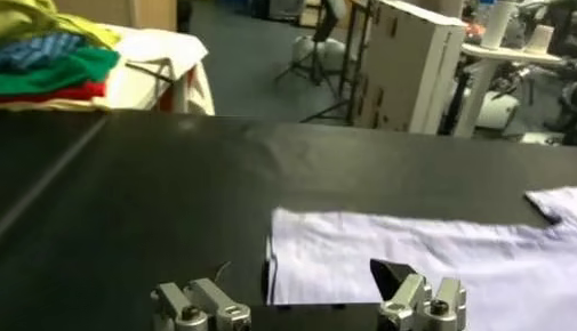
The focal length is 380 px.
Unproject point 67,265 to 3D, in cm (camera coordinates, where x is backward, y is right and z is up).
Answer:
(-31.6, -18.8, -8.5)

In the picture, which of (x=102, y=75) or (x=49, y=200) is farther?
(x=102, y=75)

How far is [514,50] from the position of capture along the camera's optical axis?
137.7cm

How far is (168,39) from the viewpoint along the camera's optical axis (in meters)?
1.01

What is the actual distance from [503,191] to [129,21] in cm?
193.8

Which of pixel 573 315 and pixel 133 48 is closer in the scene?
pixel 573 315

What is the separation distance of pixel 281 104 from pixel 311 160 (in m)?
2.48

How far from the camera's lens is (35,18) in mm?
586

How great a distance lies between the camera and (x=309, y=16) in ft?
18.34

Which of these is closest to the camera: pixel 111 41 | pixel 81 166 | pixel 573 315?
pixel 573 315

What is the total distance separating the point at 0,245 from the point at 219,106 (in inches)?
98.94

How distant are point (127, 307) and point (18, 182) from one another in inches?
9.07

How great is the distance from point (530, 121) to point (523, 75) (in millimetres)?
1287

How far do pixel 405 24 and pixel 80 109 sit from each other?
124.5 cm

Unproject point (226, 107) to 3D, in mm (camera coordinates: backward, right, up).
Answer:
(-2768, -450, 419)

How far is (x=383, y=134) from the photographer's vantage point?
2.000ft

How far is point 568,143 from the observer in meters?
2.03

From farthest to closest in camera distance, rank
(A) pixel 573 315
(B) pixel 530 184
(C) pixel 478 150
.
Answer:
(C) pixel 478 150 > (B) pixel 530 184 > (A) pixel 573 315

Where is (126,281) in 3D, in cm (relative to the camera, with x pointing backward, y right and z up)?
(-30.7, -13.5, -9.6)

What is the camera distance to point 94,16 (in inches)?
75.06

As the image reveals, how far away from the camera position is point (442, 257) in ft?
1.21

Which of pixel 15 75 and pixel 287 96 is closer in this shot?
pixel 15 75

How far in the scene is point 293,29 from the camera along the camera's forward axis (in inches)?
217.51
